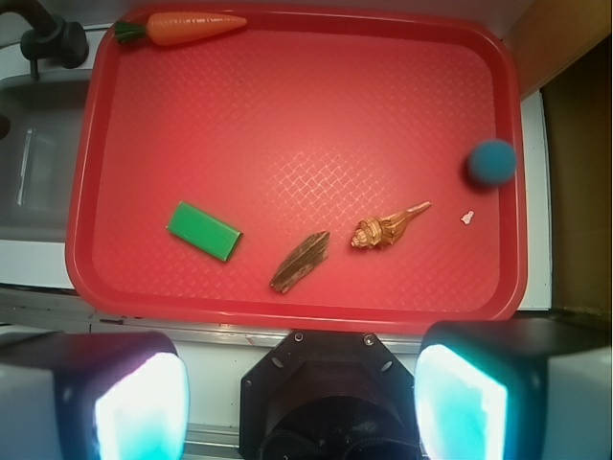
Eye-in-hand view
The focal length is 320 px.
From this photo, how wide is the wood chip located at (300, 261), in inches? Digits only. 0.9
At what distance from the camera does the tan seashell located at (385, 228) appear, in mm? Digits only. 267
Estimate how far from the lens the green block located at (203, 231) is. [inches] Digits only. 10.6
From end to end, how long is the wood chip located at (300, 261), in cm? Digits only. 6.5
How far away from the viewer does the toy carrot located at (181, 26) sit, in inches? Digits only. 11.1
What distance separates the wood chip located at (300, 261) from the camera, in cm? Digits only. 26.5
